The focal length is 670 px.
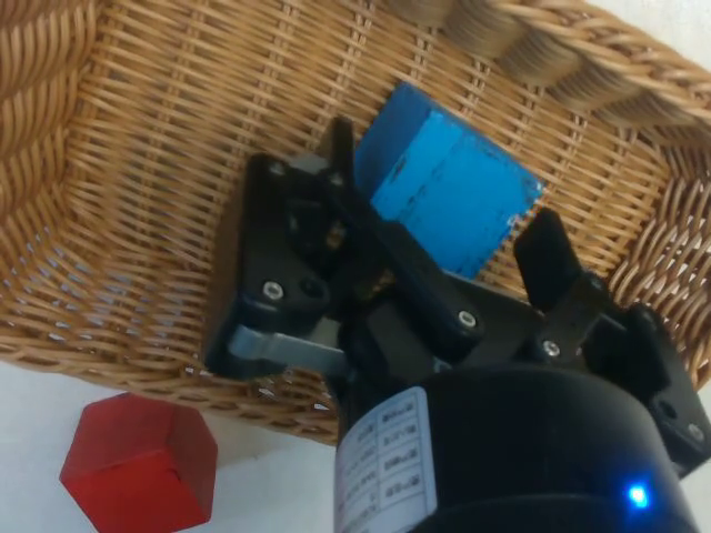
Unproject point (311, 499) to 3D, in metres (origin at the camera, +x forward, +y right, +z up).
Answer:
(0.378, -0.026, -0.123)

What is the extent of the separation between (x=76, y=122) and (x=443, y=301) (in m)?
0.176

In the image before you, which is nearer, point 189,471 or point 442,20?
point 442,20

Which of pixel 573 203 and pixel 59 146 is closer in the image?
pixel 59 146

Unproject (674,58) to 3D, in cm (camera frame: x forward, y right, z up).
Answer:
(21.7, 10.1, 7.0)

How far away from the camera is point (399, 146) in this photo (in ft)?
0.723

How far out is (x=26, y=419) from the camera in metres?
0.331

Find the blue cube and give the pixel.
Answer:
[457, 200]

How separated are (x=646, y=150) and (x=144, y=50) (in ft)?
0.668

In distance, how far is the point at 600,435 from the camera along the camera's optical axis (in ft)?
0.369

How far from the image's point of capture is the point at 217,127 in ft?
0.859

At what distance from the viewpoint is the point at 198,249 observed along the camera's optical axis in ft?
0.932

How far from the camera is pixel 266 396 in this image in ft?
0.890

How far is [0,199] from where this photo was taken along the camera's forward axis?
0.237 meters

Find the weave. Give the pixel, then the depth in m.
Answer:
[154,156], 0.264 m

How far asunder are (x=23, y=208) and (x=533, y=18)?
0.191m

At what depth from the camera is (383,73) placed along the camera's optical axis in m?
0.258

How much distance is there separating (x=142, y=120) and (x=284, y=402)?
12.3cm

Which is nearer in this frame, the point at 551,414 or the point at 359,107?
the point at 551,414
